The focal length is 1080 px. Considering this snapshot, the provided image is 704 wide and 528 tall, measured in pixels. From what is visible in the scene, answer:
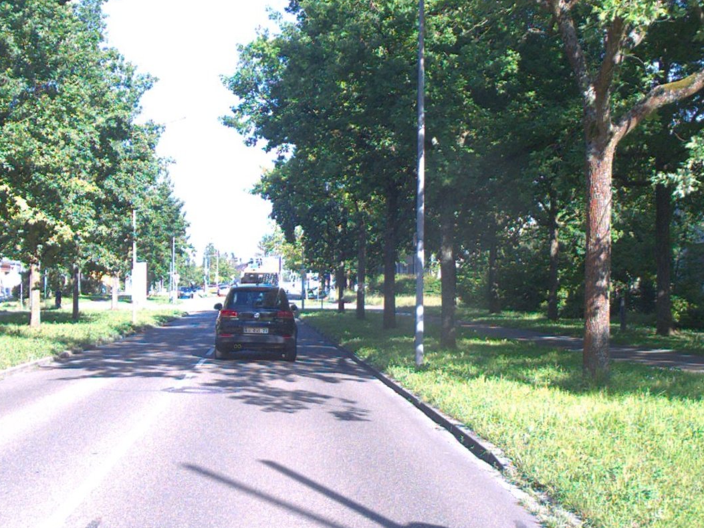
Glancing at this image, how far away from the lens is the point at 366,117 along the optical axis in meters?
28.8

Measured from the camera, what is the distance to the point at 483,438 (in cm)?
1124

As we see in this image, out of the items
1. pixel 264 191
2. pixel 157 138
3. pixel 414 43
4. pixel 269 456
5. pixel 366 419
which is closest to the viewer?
pixel 269 456

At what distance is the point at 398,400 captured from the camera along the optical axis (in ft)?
53.7

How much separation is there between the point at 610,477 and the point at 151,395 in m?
9.42

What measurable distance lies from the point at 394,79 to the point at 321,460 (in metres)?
13.8

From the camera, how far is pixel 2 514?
290 inches

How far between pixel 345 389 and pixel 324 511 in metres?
10.4

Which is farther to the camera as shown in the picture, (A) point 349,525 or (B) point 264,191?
(B) point 264,191

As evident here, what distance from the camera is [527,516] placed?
7909 millimetres

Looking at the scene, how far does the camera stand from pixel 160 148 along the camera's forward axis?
40534mm

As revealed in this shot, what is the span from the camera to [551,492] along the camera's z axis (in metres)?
8.54

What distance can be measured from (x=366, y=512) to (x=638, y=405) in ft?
20.0

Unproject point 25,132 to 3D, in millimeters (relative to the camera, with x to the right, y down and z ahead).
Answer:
(-7623, -2913, 24873)

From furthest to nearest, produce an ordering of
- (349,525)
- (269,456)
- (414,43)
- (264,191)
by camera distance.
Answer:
1. (264,191)
2. (414,43)
3. (269,456)
4. (349,525)

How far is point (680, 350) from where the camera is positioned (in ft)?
88.7

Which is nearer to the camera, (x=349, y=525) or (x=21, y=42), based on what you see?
(x=349, y=525)

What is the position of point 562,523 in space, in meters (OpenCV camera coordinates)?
(1.43, 1.69, 7.42)

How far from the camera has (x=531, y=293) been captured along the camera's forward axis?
218 ft

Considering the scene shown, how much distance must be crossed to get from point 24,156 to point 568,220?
1355 inches

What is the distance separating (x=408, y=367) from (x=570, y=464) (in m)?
11.2

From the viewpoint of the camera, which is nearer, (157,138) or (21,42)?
(21,42)

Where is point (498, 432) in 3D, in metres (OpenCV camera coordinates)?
(1.51, 1.66, 11.23)
